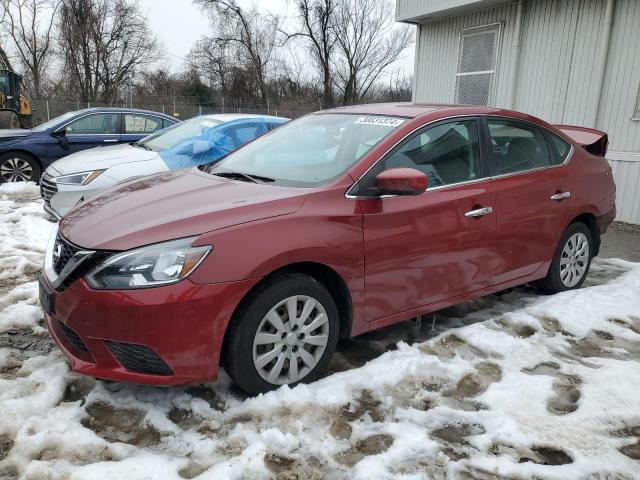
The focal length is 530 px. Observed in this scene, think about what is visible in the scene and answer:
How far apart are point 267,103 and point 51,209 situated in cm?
3614

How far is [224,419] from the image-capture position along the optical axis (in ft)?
8.76

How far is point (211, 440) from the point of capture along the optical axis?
8.18 feet

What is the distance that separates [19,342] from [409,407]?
255 cm

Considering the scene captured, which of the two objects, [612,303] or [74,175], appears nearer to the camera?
[612,303]

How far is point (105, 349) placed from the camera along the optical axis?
2.55 metres

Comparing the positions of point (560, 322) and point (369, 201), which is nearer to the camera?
point (369, 201)

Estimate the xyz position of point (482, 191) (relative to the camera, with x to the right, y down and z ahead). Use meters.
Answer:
(1.10, -0.33, 3.63)

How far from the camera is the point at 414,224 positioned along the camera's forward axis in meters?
3.23

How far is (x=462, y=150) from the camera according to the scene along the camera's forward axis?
3682 millimetres

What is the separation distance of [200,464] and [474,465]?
1216mm

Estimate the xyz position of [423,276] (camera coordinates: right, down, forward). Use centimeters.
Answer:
(65, 23, 334)

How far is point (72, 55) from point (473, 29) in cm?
3202

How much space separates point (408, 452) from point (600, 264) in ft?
14.0

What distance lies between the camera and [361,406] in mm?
2836

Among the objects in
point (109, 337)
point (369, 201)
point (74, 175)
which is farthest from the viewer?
point (74, 175)

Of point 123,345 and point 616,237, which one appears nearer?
point 123,345

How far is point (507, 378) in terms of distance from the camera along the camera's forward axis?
10.3ft

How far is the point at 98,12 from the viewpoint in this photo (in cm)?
3406

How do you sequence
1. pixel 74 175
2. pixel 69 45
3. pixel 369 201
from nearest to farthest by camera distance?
pixel 369 201
pixel 74 175
pixel 69 45

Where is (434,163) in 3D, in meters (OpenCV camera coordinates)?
(0.75, -0.50, 3.49)

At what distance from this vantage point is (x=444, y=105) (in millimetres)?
3928

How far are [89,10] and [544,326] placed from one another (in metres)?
37.0
